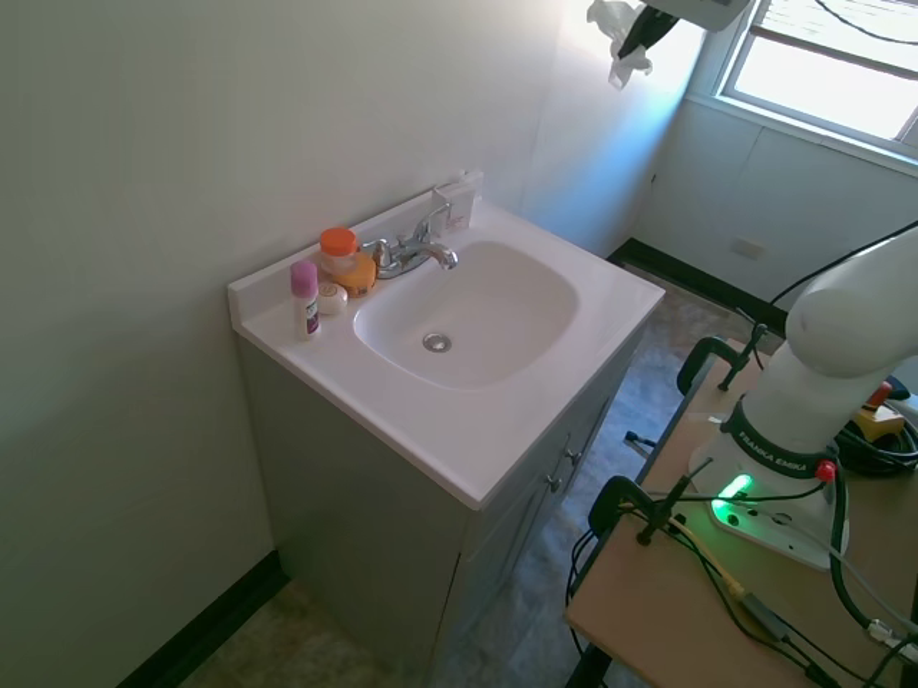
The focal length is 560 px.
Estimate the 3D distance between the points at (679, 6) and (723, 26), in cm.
8.9
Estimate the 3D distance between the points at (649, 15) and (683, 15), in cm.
4.9
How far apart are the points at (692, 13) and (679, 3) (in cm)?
3.1
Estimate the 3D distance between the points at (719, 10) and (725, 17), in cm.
1.8
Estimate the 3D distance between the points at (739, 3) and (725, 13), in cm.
2.2
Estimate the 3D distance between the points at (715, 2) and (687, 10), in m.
0.04
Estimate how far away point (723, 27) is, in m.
0.84
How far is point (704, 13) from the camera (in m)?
0.82
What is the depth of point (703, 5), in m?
0.81
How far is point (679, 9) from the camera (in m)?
0.81
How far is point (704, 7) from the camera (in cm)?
81.2
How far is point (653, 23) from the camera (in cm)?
83.7
